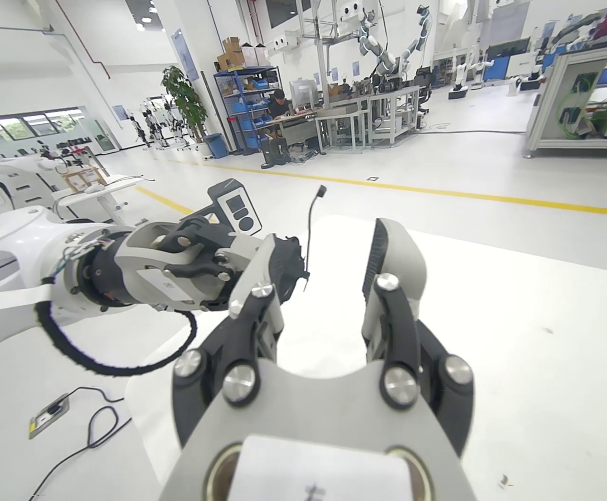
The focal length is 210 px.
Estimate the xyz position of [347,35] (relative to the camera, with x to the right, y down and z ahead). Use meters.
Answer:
(0.444, -3.402, 3.610)

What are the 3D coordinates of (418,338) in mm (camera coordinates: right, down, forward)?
(31, 33, 67)

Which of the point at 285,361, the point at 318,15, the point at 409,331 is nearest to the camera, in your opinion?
the point at 409,331

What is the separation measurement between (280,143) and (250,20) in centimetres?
410.9

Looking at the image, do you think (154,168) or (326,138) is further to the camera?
(154,168)

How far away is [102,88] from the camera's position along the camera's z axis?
4960 millimetres

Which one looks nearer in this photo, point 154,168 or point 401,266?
point 401,266

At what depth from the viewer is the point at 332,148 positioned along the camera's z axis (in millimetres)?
4302

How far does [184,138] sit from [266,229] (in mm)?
5436

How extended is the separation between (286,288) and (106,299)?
0.486ft

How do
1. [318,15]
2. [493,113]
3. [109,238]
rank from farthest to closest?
[493,113] → [318,15] → [109,238]

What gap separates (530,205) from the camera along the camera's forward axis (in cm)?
169.7

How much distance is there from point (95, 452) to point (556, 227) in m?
2.781

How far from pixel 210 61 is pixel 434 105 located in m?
5.072

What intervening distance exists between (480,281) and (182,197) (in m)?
3.826

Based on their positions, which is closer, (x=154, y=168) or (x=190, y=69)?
(x=190, y=69)

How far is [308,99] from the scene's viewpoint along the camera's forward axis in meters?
4.053

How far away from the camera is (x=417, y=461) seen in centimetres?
4.5

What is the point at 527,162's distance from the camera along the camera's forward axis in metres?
2.313

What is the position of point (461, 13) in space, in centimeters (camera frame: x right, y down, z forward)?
(286.0, -451.7, 430.8)

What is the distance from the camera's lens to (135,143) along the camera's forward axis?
5598 mm

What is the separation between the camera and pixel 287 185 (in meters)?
3.044

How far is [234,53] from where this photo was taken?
401.6 cm
